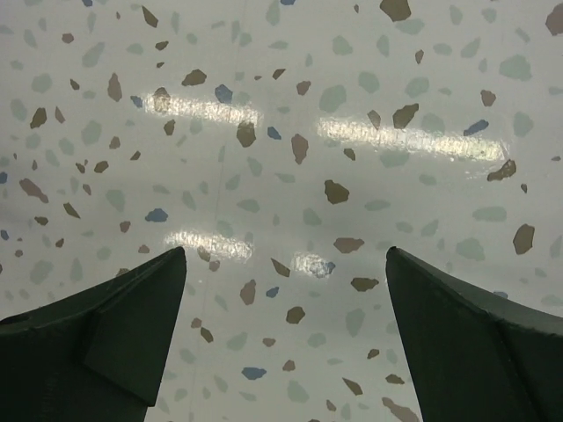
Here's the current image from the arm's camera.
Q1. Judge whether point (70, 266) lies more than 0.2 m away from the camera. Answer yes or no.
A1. Yes

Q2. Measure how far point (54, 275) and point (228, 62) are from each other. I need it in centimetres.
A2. 23.2 cm

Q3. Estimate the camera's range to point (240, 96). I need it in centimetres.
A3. 24.9 cm

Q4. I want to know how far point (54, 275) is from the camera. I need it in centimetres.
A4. 29.6 cm

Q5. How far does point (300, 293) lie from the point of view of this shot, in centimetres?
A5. 25.9 cm

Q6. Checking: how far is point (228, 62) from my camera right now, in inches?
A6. 9.8 in

